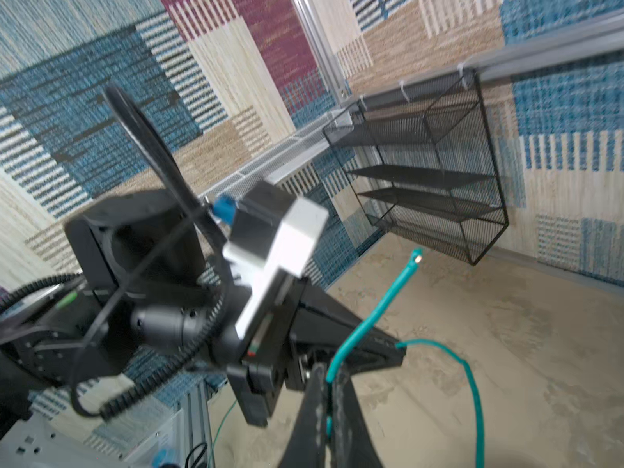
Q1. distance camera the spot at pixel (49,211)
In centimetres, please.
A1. 54.8 cm

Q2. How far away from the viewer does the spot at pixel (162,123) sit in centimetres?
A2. 59.1 cm

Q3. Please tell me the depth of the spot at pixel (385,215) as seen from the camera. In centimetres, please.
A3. 80.5 cm

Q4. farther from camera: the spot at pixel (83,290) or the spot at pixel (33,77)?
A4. the spot at pixel (33,77)

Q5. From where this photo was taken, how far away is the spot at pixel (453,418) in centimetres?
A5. 39.4 cm

